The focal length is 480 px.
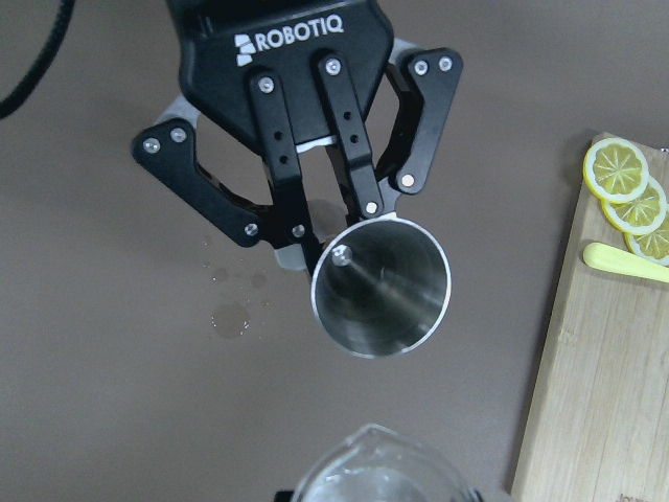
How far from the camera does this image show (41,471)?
0.37 m

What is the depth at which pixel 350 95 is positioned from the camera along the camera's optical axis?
0.18m

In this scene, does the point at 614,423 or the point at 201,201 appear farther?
the point at 614,423

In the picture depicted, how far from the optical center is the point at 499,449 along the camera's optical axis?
41.4 centimetres

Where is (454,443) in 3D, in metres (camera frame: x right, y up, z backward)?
(0.100, -0.165, -0.410)

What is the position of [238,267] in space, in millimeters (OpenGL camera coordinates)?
(-80, -15, -398)

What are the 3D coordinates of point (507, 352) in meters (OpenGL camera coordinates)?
(0.150, -0.090, -0.421)

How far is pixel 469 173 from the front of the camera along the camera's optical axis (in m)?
0.43

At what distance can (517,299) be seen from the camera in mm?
426

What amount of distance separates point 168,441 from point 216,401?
0.157 ft

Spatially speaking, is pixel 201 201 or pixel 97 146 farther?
pixel 97 146

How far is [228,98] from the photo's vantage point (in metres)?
0.18

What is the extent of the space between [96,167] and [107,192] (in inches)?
0.87

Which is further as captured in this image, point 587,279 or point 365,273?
point 587,279

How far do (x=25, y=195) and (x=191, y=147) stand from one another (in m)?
0.28

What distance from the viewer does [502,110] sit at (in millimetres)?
436

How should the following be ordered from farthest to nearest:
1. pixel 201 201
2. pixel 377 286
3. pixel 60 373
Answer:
pixel 60 373
pixel 377 286
pixel 201 201

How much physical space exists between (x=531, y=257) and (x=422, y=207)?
0.354ft

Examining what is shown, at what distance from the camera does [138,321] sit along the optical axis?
1.265 ft

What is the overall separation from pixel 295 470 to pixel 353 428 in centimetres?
5.8

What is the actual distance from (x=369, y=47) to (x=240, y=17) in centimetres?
4.9

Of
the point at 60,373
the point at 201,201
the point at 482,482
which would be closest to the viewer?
the point at 201,201

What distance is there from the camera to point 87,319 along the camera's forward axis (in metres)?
0.38
